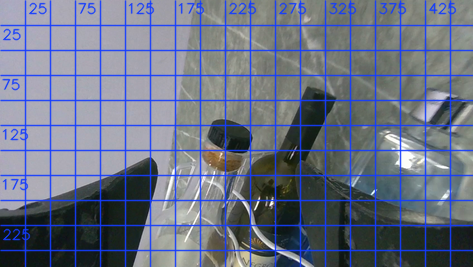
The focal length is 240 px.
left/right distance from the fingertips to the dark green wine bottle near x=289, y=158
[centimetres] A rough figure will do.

right 6 cm

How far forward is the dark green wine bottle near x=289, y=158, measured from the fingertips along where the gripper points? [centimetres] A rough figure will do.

5 cm

